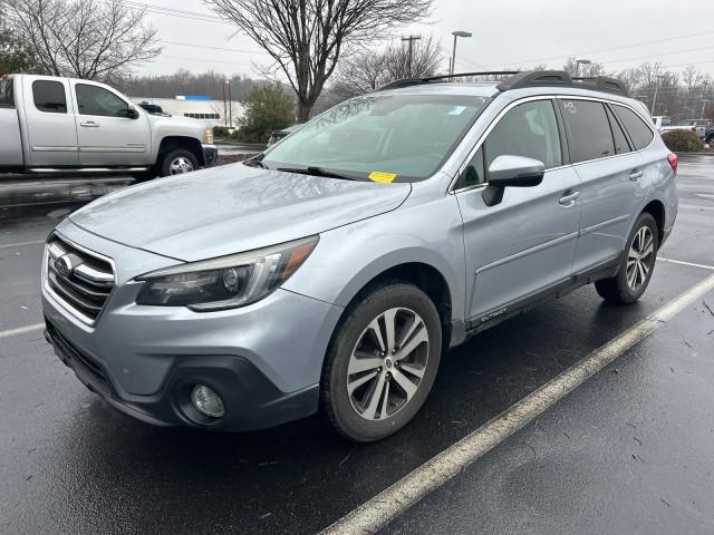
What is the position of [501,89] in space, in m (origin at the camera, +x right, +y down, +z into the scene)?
(0.89, -1.09, 3.39)

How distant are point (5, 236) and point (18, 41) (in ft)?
48.5

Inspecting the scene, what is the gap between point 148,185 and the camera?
10.9ft

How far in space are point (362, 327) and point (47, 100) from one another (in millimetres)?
9088

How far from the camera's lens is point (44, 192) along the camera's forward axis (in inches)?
434

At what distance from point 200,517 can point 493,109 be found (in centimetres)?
260

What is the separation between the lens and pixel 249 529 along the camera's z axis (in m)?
2.16

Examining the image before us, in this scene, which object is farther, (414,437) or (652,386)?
(652,386)

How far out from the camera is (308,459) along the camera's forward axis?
260 cm

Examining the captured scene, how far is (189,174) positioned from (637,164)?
3.38 m

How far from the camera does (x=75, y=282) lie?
2.43 meters

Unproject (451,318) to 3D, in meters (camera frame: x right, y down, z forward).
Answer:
(0.50, 0.27, 2.95)

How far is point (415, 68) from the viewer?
31.0m

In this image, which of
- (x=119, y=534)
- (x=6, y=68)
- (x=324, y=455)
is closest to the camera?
(x=119, y=534)

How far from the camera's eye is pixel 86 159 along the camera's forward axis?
9.81 meters

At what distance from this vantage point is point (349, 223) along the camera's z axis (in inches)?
96.6

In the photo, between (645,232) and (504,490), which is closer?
(504,490)

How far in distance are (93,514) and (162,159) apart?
31.7ft

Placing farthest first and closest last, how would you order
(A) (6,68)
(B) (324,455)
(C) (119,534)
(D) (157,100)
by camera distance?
(D) (157,100), (A) (6,68), (B) (324,455), (C) (119,534)

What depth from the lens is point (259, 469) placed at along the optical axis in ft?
8.29

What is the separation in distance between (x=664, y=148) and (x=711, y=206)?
7.22m

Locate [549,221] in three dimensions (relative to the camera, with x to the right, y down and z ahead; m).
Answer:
(1.19, -0.29, 3.44)

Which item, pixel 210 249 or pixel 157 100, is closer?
pixel 210 249
